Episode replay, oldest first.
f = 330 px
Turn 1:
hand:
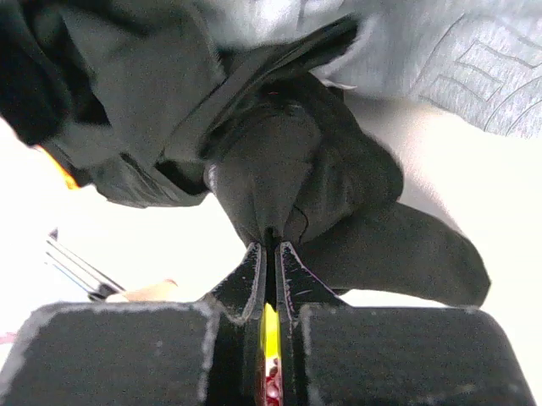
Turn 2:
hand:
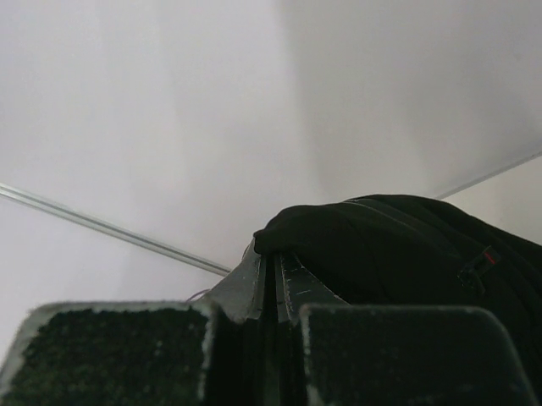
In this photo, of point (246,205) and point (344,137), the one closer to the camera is point (344,137).
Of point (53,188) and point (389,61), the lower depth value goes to point (389,61).
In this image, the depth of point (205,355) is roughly 33 mm.
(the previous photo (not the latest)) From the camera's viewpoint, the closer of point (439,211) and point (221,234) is point (439,211).
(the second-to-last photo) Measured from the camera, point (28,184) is 704 mm away.
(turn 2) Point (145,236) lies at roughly 1072 mm from the camera.
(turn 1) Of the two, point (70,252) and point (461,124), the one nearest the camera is point (461,124).
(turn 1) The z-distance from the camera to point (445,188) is 365 mm.
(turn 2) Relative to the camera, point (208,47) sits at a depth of 505 mm.
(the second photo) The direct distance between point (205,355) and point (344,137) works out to 619 mm.
